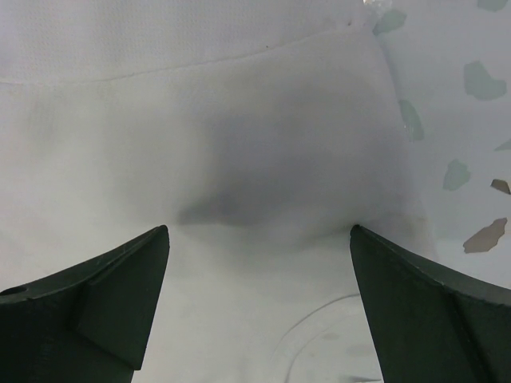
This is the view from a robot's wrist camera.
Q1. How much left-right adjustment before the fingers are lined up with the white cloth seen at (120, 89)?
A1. 5.8 cm left.

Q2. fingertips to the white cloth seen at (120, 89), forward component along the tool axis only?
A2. 3.5 cm.

